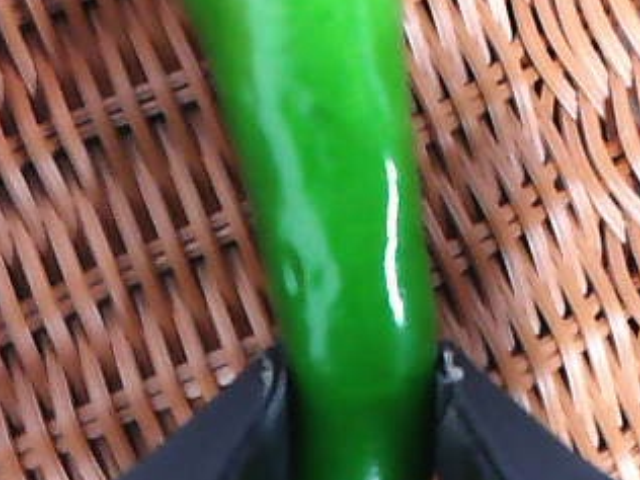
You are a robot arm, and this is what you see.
more distant of the spot at pixel 612,55 / the glossy green pepper at 308,150:
spot at pixel 612,55
distance between the glossy green pepper at 308,150 and the spot at pixel 65,258 (millimeters):
61
viewer distance to the spot at pixel 262,167 (millimeters):
115
true distance the spot at pixel 416,327 to the spot at pixel 612,55 (millimeters):
65
distance between the spot at pixel 460,154 and the spot at pixel 262,167 (millimeters):
53
